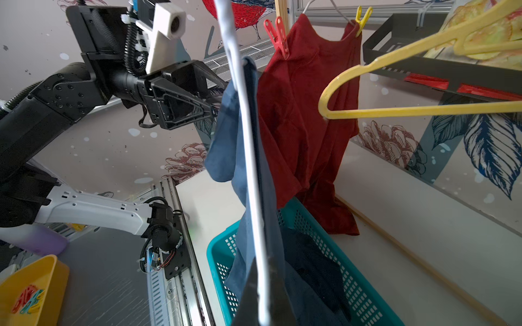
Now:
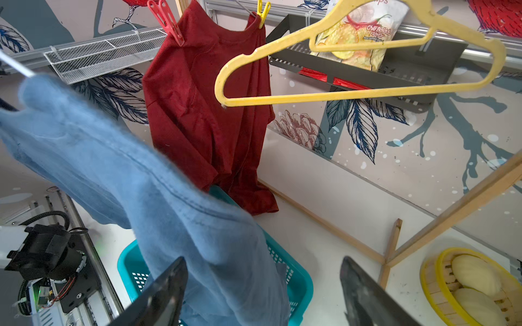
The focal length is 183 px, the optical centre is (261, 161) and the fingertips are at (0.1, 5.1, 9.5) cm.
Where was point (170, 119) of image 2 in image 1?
[268, 129]
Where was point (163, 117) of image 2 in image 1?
[264, 127]
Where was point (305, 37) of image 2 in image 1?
[451, 37]
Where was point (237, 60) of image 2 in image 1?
[351, 71]
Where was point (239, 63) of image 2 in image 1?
[353, 74]
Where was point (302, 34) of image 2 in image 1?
[447, 34]
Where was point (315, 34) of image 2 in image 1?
[467, 33]
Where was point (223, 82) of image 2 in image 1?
[330, 94]
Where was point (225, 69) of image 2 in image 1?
[336, 81]
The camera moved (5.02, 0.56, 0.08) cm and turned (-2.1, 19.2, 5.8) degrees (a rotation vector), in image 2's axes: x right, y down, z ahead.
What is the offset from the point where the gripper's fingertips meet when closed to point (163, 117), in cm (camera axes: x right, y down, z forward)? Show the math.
Same point in image 1: (264, 127)
Lens distortion: small
With the camera's turn undone = (264, 127) rotated by (2.1, -19.2, -5.8) degrees = (196, 121)
Disparity in x = 196 − 163 = 33 px
Pixels from centre = 196 − 261 = -65 px
Depth = (focal length × move right − pixels from centre × move ahead) ÷ disparity = (183 × 5.02 − (-65) × 0.08) ÷ 33 = (918.66 − (-5.2)) ÷ 33 = 923.86 ÷ 33 = 28.0 cm
Right of the camera ≈ -15.1 cm
Down from the camera ≈ -6.3 cm
From the fingertips = (right, down, depth) − fingertips = (-15.1, -6.3, 28.0) − (0.1, 5.1, 9.5) = (-15.2, -11.4, 18.5) cm
Between the fingers? no
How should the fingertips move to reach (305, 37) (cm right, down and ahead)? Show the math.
Same point in image 1: (451, 37)
Lens distortion: small
With the camera's turn undone = (451, 37) rotated by (2.1, -19.2, -5.8) degrees = (346, 43)
Disparity in x = 346 − 305 = 41 px
Pixels from centre = 346 − 261 = 85 px
Depth = (focal length × move right − pixels from centre × move ahead) ÷ disparity = (183 × 5.02 − 85 × 0.08) ÷ 41 = (918.66 − 6.8) ÷ 41 = 911.86 ÷ 41 = 22.2 cm
Right of the camera ≈ 5.4 cm
Down from the camera ≈ -14.0 cm
From the fingertips = (right, down, depth) − fingertips = (5.4, -14.0, 22.2) − (0.1, 5.1, 9.5) = (5.3, -19.1, 12.7) cm
Between the fingers? no
